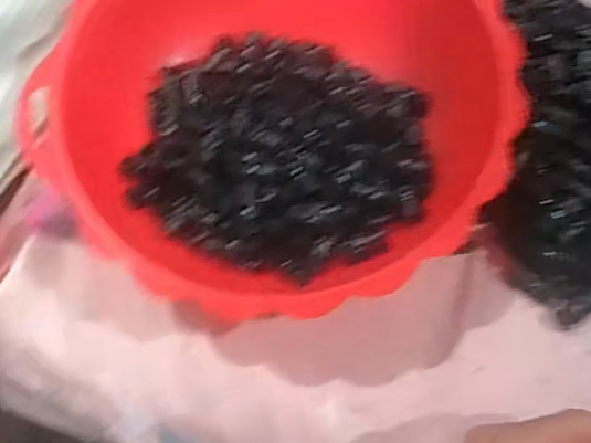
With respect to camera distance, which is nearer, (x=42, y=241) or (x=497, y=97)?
(x=497, y=97)

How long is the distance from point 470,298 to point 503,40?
146 mm

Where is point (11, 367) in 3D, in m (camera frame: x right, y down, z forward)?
(-0.161, 0.084, 0.389)

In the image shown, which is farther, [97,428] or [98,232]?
[97,428]

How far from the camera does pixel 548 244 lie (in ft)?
1.185

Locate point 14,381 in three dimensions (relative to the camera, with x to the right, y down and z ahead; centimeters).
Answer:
(-16.0, 9.3, 39.0)

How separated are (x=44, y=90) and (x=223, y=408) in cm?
20.0

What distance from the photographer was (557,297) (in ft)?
1.178

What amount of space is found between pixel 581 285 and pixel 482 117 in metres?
0.112

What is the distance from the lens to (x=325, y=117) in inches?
15.07

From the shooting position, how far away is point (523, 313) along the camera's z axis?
1.182 feet

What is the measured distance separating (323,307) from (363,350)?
69 millimetres

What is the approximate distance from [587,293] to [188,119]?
0.830ft

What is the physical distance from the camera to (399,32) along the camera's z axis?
39.4 centimetres

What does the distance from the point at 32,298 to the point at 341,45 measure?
242 mm

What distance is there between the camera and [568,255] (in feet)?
1.163

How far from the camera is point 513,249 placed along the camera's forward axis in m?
0.372

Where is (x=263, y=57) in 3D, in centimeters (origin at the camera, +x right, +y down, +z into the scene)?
(-1.9, -10.4, 41.9)

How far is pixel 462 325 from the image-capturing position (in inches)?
14.32

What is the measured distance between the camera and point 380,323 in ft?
1.246
